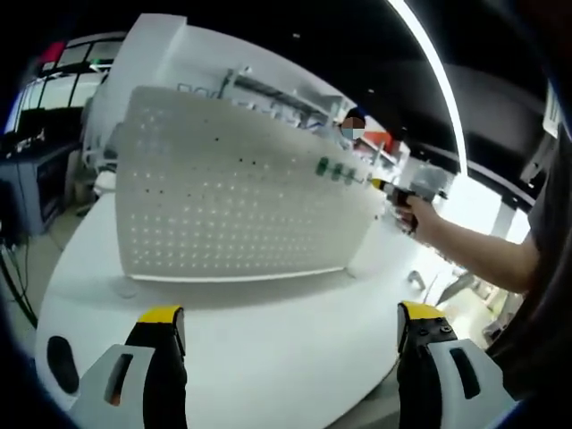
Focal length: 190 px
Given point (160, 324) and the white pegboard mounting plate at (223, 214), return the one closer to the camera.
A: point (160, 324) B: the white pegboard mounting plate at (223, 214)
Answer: A
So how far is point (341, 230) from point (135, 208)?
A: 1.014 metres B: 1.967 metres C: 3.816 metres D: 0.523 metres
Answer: D
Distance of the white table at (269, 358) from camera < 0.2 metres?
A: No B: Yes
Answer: A
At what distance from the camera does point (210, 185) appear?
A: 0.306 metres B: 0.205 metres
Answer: A
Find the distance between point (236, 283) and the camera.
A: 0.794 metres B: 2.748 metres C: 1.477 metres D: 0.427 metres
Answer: D
